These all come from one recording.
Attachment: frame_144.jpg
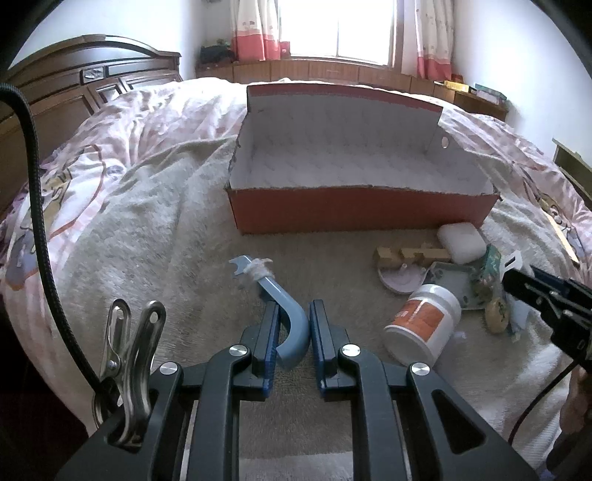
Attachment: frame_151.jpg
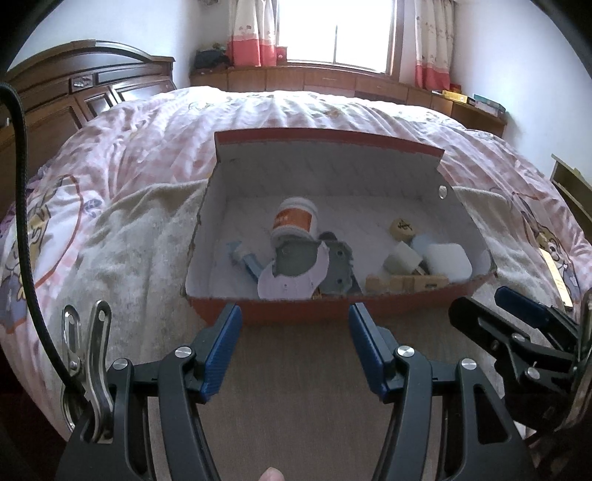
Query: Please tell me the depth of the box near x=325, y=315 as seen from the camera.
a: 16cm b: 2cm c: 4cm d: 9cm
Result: a
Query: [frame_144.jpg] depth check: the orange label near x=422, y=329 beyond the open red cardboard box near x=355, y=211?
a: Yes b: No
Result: b
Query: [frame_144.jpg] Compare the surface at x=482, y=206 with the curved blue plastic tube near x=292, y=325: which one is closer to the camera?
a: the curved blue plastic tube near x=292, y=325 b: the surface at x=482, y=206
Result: a
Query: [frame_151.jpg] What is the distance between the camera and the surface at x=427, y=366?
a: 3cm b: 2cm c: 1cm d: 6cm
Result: d
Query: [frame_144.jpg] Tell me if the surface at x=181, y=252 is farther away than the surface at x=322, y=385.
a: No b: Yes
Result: b
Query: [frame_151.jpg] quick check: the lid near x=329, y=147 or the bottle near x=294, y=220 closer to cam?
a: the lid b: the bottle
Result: b
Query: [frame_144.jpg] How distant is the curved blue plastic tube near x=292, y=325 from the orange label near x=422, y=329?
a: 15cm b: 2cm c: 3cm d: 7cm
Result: d
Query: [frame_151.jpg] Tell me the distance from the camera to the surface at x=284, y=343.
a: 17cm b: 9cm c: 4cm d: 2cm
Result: a
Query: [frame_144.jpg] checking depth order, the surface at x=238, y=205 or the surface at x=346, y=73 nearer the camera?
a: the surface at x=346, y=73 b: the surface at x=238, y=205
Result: b
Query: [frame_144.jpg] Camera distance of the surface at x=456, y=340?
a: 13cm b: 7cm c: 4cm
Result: a
